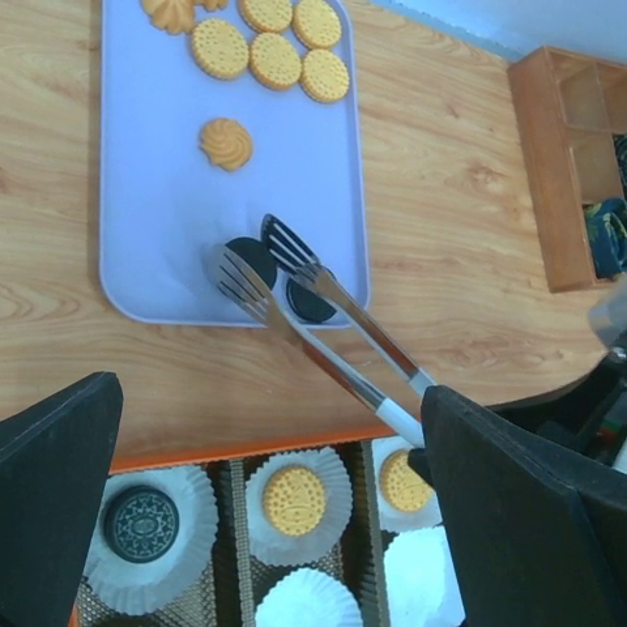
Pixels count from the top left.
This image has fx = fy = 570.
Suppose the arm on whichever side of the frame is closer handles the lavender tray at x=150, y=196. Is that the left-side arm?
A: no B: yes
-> B
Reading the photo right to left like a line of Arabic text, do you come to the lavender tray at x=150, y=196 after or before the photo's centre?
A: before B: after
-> B
